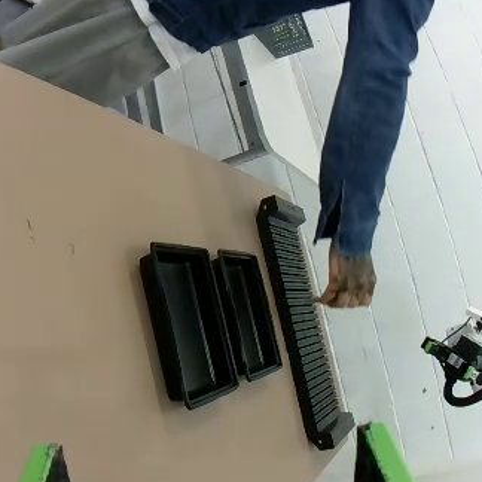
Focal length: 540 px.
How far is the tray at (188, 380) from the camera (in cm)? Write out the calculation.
True size ≈ 18.9 cm
Opposite edges: (171, 244), (206, 402)
Apparent size = √((206 - 171)² + (402 - 244)²) = 162 px
Distance = focal length · true size / apparent size = 540 · 18.9 / 162 = 63.0 cm
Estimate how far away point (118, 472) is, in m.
0.47
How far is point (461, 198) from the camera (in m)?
1.91
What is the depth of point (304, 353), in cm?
97.3
